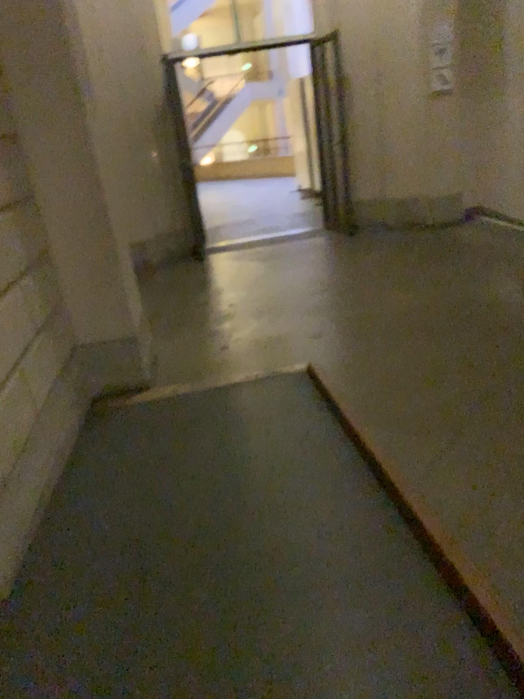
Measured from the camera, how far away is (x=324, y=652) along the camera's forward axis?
1.35m

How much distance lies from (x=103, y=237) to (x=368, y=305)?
6.57 feet

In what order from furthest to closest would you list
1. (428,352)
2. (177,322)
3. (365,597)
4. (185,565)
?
(177,322) > (428,352) > (185,565) > (365,597)

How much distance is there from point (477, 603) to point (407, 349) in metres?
2.18

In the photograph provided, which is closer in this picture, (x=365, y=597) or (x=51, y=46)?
(x=365, y=597)

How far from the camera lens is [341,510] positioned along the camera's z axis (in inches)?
75.0

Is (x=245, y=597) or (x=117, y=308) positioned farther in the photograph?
(x=117, y=308)

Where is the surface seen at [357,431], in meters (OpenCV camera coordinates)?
(0.40, 0.37, 2.41)

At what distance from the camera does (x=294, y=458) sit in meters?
2.31

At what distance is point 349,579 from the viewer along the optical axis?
62.1 inches

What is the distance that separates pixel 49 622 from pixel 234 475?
85 centimetres

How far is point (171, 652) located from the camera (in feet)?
4.62

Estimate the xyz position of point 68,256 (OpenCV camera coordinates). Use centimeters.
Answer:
(-103, -46, 313)

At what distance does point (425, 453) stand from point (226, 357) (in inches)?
63.5

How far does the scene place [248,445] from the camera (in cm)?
249

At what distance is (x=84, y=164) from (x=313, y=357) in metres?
1.66

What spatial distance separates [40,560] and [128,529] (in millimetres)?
283

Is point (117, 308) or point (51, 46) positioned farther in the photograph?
point (117, 308)

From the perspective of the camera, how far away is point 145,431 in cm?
279

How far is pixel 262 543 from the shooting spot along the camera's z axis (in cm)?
179

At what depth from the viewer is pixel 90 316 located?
324 cm

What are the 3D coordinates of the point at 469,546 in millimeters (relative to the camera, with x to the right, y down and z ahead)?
(673, 659, 1892)

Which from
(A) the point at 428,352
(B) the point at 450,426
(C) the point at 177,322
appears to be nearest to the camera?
(B) the point at 450,426
